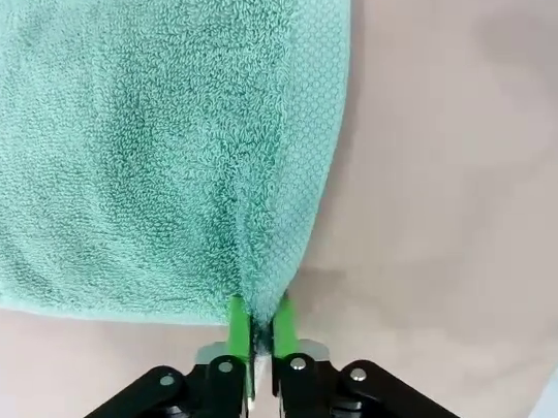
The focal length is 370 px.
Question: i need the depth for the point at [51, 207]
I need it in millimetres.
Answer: Depth: 140 mm.

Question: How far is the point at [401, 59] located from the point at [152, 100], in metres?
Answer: 0.090 m or so.

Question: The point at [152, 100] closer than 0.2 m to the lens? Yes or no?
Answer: yes

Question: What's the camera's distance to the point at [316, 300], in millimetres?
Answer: 155 mm, roughly.

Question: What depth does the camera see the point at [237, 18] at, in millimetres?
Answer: Its depth is about 114 mm.

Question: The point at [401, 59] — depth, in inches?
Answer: 4.8 in, roughly.

